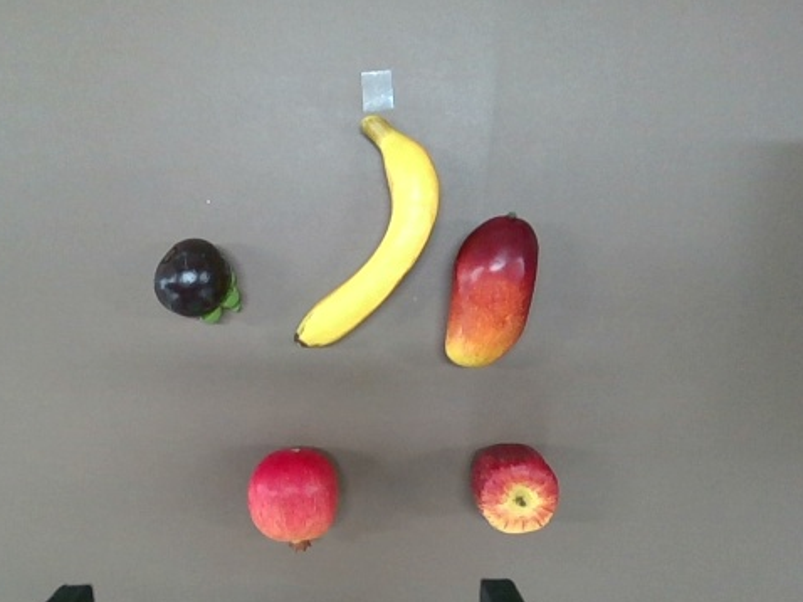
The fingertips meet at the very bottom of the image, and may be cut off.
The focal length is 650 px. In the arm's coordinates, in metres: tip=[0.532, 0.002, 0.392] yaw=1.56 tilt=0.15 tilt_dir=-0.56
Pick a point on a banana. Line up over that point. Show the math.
Banana: at (355, 300)
Where the gripper would land: (355, 328)
Gap right in the picture: about 0.001 m
Gap up in the picture: about 0.025 m
Picture right, in the arm's axes = (cos(yaw), sin(yaw)) = (cos(1.56), sin(1.56)) = (0.011, 1.000)
Picture up, in the arm's axes = (-sin(yaw), cos(yaw)) = (-1.000, 0.011)
Move = gap right * picture right + gap up * picture up = 0.001 * (0.011, 1.000) + 0.025 * (-1.000, 0.011) = (-0.025, 0.001) m
Goal = tip + move = (0.532, 0.002) + (-0.025, 0.001) = (0.507, 0.003) m
Length of the move = sqrt((-0.025)^2 + 0.001^2) = 0.025 m
Lined up to begin with (within 0.02 m)? 0.025 >= 0.02, so no
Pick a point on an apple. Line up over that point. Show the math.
Apple: at (513, 478)
Where the gripper would land: (355, 328)
Gap right in the picture: about 0.124 m
Gap up in the picture: about -0.113 m
Picture right, in the arm's axes = (cos(yaw), sin(yaw)) = (cos(1.56), sin(1.56)) = (0.011, 1.000)
Picture up, in the arm's axes = (-sin(yaw), cos(yaw)) = (-1.000, 0.011)
Move = gap right * picture right + gap up * picture up = 0.124 * (0.011, 1.000) + (-0.113) * (-1.000, 0.011) = (0.114, 0.123) m
Goal = tip + move = (0.532, 0.002) + (0.114, 0.123) = (0.646, 0.125) m
Length of the move = sqrt(0.114^2 + 0.123^2) = 0.168 m
Lined up to begin with (within 0.02 m)? 0.168 >= 0.02, so no
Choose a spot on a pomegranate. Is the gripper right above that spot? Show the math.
Pomegranate: at (296, 481)
Where the gripper would land: (355, 328)
Gap right in the picture: about -0.047 m
Gap up in the picture: about -0.118 m
Picture right, in the arm's axes = (cos(yaw), sin(yaw)) = (cos(1.56), sin(1.56)) = (0.011, 1.000)
Picture up, in the arm's axes = (-sin(yaw), cos(yaw)) = (-1.000, 0.011)
Move = gap right * picture right + gap up * picture up = -0.047 * (0.011, 1.000) + (-0.118) * (-1.000, 0.011) = (0.117, -0.048) m
Goal = tip + move = (0.532, 0.002) + (0.117, -0.048) = (0.649, -0.046) m
Length of the move = sqrt(0.117^2 + (-0.048)^2) = 0.126 m
Lined up (within 0.02 m)? 0.126 >= 0.02, so no
